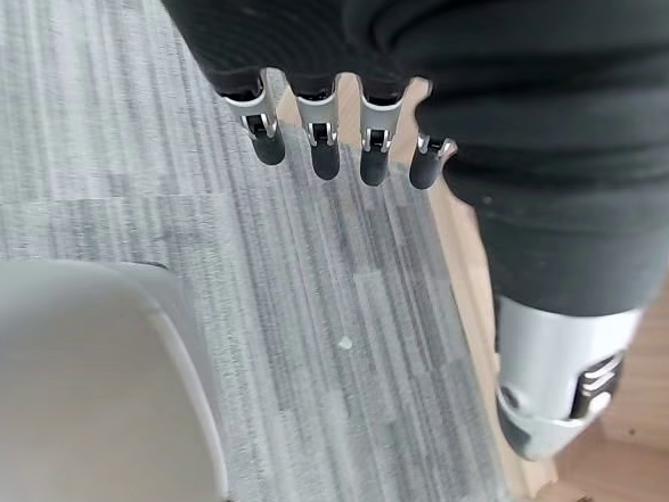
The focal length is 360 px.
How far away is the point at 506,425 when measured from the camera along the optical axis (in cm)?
8.5

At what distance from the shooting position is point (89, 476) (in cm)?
14.4

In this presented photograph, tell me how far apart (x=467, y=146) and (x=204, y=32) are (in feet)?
0.188

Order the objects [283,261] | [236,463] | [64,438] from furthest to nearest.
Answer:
[283,261]
[236,463]
[64,438]

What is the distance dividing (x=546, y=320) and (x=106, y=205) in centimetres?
66.7

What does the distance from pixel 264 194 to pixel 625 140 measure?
2.256 ft

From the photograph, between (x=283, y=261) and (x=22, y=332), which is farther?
(x=283, y=261)

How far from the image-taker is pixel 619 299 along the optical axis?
0.057 metres

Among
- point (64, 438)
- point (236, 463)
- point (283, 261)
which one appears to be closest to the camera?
point (64, 438)

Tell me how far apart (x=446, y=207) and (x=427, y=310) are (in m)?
0.251

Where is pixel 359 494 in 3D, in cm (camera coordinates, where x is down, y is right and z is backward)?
(45.3, 4.7, -64.7)

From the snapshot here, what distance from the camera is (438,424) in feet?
2.486

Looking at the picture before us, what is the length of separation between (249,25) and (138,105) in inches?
27.27

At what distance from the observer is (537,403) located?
2.93 inches

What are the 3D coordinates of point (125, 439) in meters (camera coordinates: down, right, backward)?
(0.081, -0.089, -0.154)

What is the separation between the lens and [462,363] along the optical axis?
2.702 feet

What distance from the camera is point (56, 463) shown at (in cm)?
14.0

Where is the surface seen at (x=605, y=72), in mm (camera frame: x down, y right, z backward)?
(-22, 33, -43)

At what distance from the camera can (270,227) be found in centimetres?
69.4

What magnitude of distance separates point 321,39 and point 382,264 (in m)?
0.728

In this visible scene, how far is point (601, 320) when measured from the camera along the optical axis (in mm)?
59

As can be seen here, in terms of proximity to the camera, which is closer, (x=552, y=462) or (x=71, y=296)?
(x=71, y=296)

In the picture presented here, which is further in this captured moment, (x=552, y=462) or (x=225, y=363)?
(x=552, y=462)
